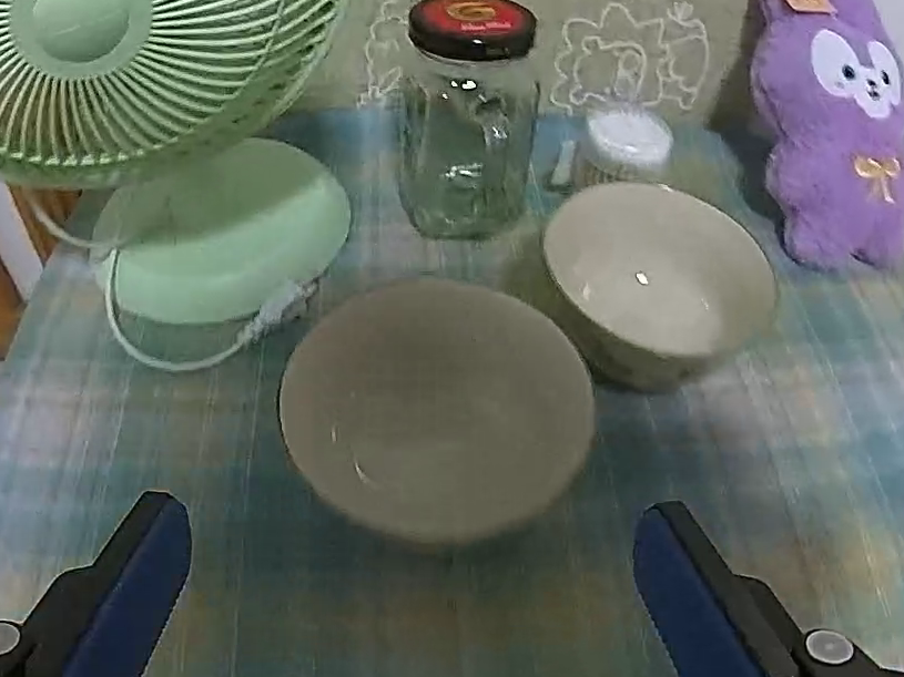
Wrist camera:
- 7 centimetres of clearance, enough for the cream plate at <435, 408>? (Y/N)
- N.
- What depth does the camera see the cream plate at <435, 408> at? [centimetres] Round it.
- 31 centimetres.
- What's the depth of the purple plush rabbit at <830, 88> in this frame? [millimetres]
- 380 millimetres.
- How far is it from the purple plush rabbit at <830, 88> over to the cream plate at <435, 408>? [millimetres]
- 345 millimetres.
